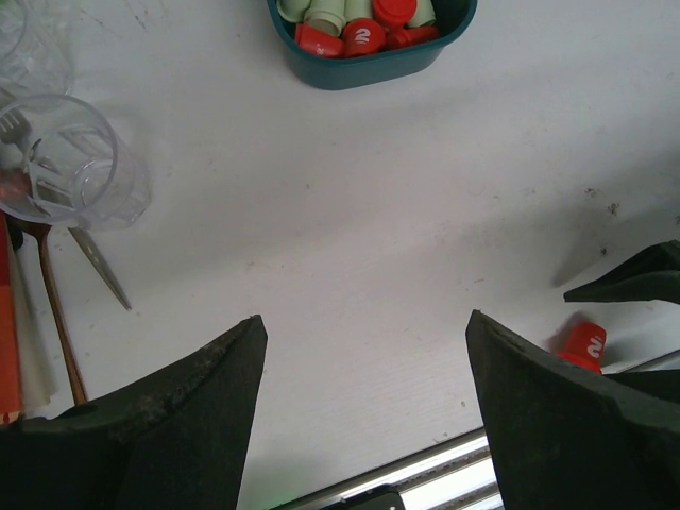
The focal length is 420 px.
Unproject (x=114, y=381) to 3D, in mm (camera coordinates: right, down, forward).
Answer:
(-183, 101, 333)

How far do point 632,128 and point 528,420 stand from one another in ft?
1.349

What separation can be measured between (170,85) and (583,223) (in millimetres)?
392

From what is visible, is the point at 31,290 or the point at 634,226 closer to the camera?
the point at 31,290

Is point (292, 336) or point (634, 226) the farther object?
point (634, 226)

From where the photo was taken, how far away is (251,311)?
1.144 ft

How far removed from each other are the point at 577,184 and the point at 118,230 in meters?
0.410

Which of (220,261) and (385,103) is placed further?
(385,103)

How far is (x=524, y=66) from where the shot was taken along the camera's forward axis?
0.391 m

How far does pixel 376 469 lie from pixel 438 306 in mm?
146

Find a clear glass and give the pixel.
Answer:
(64, 159)

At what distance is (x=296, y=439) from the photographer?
34.1 centimetres

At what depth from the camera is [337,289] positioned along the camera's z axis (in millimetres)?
356

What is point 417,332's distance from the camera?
14.08 inches

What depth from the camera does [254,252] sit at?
1.160 ft

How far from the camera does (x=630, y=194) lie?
1.263 feet

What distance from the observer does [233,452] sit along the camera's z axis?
0.109 metres

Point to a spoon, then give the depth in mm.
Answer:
(100,267), 341 mm

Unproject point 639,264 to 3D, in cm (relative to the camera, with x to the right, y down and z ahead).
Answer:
(20.3, 0.5, 28.0)
